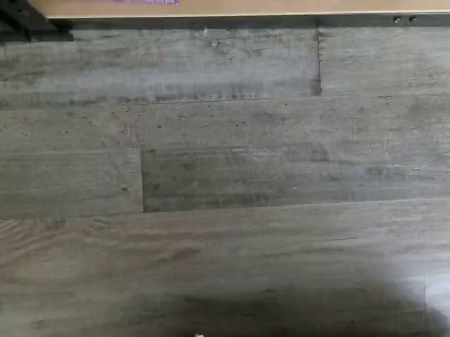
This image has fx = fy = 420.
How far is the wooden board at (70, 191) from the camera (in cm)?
53.8
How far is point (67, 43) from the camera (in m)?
0.556
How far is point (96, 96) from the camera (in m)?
0.556
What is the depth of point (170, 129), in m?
0.557
